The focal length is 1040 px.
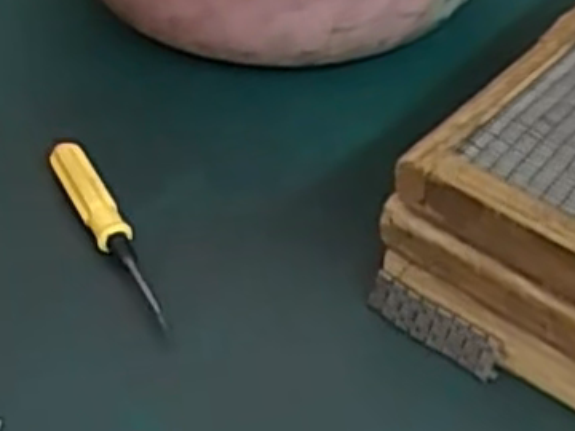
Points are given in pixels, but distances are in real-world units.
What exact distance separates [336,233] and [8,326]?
0.483 feet

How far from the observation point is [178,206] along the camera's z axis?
49.3cm

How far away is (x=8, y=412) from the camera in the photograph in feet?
1.341

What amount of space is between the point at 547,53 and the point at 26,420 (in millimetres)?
262

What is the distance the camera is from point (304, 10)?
508 mm

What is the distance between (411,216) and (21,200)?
199 millimetres

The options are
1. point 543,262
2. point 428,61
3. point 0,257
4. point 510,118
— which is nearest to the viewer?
point 543,262

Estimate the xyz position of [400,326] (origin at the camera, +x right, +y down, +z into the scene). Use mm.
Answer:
(47, 46, 437)

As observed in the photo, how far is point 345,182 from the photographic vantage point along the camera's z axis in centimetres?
50.1

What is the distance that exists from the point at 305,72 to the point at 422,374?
20.2cm

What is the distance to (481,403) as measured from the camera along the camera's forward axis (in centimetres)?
41.4

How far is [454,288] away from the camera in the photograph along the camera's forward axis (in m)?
0.413

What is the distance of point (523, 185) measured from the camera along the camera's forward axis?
387 millimetres

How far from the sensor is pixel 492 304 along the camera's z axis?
1.319 feet

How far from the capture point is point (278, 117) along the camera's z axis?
0.545m

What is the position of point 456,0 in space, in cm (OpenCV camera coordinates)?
(9.0, -11.5, 54.9)

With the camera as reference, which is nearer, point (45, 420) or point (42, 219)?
point (45, 420)

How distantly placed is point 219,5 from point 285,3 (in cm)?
3.2

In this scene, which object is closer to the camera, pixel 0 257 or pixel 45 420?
pixel 45 420

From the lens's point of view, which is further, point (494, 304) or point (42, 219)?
point (42, 219)

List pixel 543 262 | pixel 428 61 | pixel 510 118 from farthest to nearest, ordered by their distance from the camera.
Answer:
pixel 428 61 → pixel 510 118 → pixel 543 262

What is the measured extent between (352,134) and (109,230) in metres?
0.137

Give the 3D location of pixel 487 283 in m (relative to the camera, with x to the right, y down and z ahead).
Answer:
(0.077, 0.026, 0.397)
